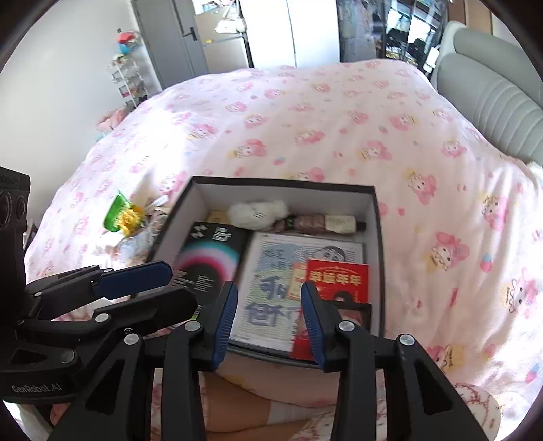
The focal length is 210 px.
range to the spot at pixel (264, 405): 21 cm
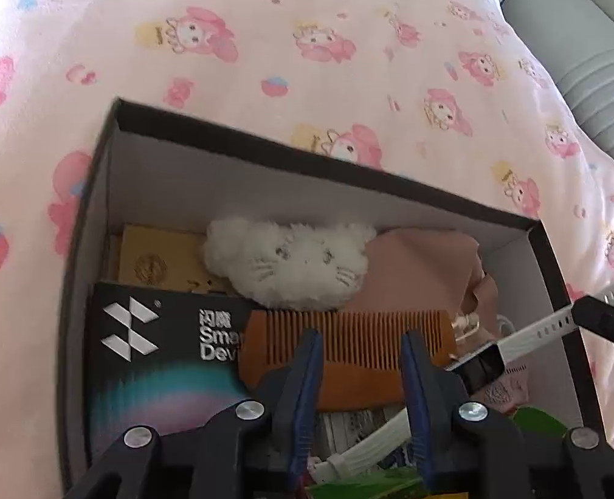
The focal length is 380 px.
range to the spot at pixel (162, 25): 28 cm
